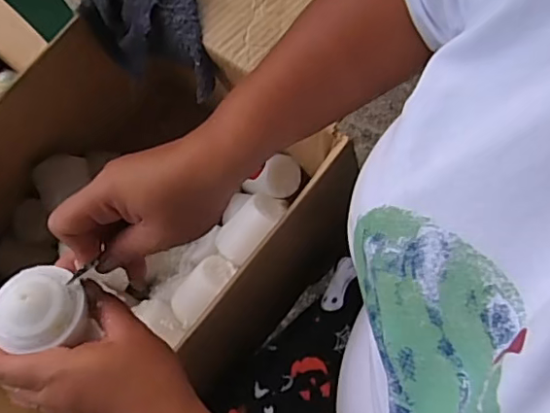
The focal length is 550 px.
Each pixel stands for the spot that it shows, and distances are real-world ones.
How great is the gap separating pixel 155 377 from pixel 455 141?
0.707 feet

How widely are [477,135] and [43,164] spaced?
1.658 ft

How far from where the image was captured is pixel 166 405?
321 millimetres

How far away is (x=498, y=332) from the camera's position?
0.749ft

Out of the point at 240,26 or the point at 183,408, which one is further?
the point at 240,26

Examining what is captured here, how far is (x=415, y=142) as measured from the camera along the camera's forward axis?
0.848 ft

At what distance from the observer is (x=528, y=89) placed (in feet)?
0.730

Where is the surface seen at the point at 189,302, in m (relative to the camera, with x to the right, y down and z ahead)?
(-0.083, 0.093, 0.550)

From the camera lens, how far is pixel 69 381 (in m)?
0.316

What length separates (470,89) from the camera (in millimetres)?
242

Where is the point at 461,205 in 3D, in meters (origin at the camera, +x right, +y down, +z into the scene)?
(0.080, -0.001, 0.234)

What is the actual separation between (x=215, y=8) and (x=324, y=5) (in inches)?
7.59

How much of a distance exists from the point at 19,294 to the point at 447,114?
265mm

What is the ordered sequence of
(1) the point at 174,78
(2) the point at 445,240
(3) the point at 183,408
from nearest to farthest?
(2) the point at 445,240 → (3) the point at 183,408 → (1) the point at 174,78

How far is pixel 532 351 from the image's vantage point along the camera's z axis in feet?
0.647

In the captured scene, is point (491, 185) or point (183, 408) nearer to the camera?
point (491, 185)

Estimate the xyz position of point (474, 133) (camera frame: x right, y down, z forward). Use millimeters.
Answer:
(86, -32, 234)

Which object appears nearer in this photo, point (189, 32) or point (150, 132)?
point (189, 32)

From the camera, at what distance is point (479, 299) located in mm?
233

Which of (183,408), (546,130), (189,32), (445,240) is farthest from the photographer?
(189,32)

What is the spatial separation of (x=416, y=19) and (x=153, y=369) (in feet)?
0.880

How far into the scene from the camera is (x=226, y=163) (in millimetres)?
317

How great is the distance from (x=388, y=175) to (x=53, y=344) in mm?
222
